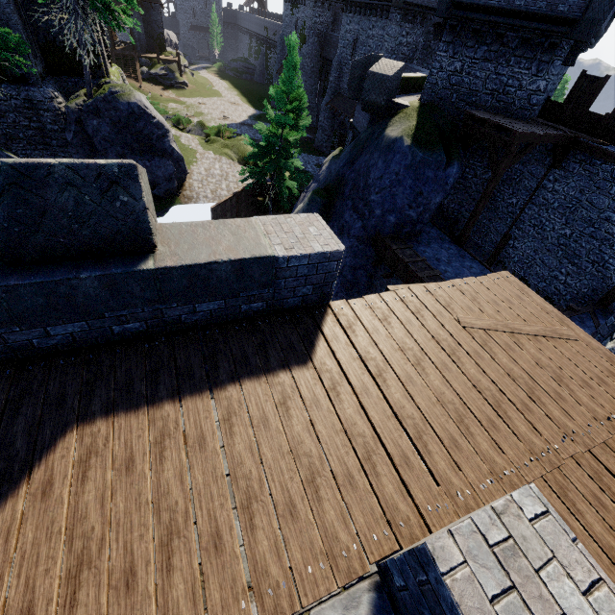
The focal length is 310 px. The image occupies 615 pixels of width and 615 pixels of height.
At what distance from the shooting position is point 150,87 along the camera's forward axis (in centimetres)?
4481

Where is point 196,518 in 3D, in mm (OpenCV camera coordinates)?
(-938, 1783, 2600)

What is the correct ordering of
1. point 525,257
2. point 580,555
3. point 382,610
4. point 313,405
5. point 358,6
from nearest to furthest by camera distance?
1. point 580,555
2. point 382,610
3. point 313,405
4. point 525,257
5. point 358,6

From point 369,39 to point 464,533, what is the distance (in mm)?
38909

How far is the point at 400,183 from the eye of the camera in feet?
46.4

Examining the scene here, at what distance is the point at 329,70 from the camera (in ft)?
139

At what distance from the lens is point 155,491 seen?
2.70 m

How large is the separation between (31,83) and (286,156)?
1451 cm

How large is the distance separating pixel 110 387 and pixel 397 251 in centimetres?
1275

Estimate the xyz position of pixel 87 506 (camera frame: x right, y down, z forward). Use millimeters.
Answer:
(-1823, 1655, 2553)

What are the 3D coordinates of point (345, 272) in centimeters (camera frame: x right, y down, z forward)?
(205, -189, 1661)

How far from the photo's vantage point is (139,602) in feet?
7.22

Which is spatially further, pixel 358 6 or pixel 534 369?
pixel 358 6

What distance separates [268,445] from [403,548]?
1.47 m

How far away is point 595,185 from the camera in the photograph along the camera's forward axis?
41.2 ft

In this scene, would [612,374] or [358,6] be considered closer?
[612,374]

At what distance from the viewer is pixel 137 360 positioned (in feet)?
11.8

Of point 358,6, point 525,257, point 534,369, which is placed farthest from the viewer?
point 358,6

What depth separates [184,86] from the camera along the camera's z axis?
1961 inches

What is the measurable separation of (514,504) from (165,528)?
265cm

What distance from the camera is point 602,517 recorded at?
10.1ft

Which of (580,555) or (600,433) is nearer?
(580,555)

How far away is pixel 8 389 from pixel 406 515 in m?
4.14
